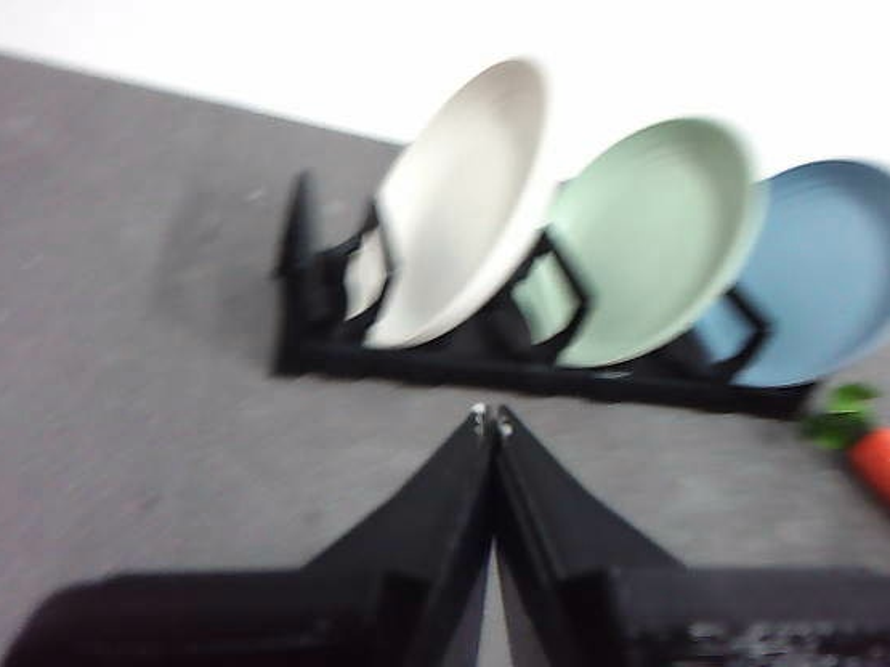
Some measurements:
Am I, at my fingertips, closer than 20 cm to the green plate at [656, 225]? (Y/N)
=> N
